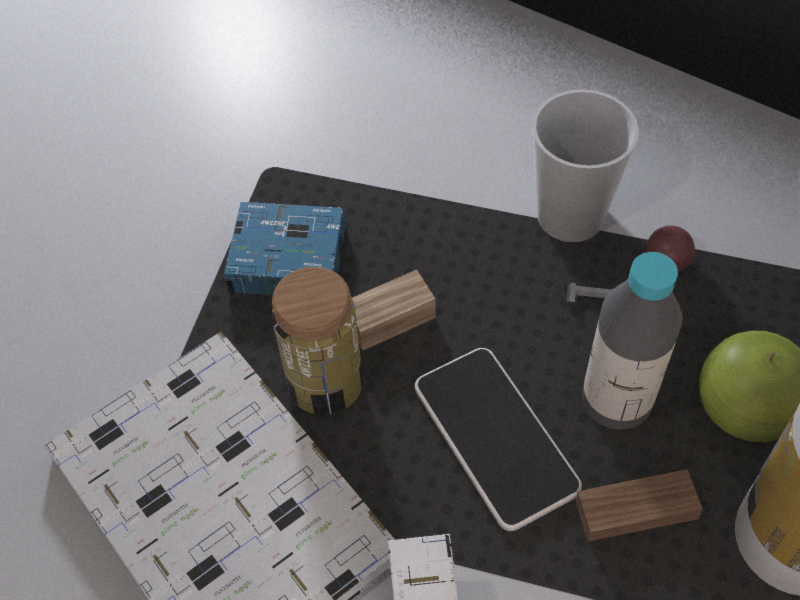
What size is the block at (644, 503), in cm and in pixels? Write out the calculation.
True span ≈ 8.7 cm
Edge pixels: (580, 516), (696, 493)
Span in the image = sqrt((696 - 580)^2 + (516 - 493)^2) = 118 px
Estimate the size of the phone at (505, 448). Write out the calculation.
True span ≈ 14.4 cm
Edge pixels: (451, 362), (546, 513)
Span in the image = sqrt((546 - 451)^2 + (513 - 362)^2) = 178 px
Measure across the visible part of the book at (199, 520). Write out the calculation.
True span ≈ 15.9 cm
Edge pixels: (128, 569), (314, 443)
Span in the image = sqrt((314 - 128)^2 + (569 - 443)^2) = 225 px
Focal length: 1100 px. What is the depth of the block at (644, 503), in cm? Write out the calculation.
Depth = focal length * true span / span in the image = 1100 * 8.7 / 118 = 81.1 cm
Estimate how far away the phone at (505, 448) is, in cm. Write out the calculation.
Depth = focal length * true span / span in the image = 1100 * 14.4 / 178 = 89.0 cm
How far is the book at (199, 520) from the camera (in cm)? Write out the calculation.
Depth = focal length * true span / span in the image = 1100 * 15.9 / 225 = 77.7 cm
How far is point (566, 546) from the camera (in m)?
0.799
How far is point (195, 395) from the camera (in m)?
0.850
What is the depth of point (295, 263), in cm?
91.1
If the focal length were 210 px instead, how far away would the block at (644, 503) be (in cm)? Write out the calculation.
Depth = focal length * true span / span in the image = 210 * 8.7 / 118 = 15.5 cm
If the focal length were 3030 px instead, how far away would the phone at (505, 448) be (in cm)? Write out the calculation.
Depth = focal length * true span / span in the image = 3030 * 14.4 / 178 = 245.1 cm
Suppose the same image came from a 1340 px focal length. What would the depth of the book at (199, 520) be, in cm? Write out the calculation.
Depth = focal length * true span / span in the image = 1340 * 15.9 / 225 = 94.7 cm
